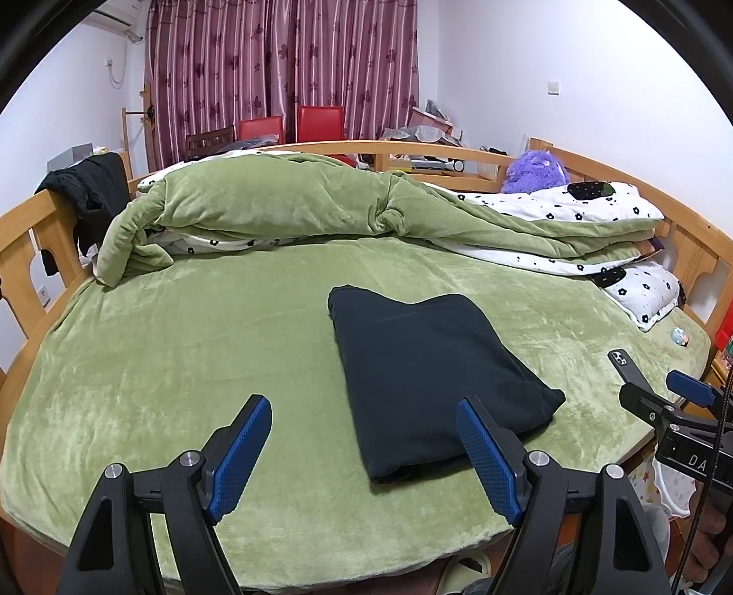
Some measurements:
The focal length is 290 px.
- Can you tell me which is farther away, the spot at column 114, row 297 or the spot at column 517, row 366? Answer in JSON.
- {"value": "spot at column 114, row 297"}
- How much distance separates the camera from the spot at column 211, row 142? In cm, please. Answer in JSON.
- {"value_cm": 189.1}
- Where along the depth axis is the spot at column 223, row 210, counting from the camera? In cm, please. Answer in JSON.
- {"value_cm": 67.7}
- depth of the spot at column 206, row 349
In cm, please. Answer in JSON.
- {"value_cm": 45.7}
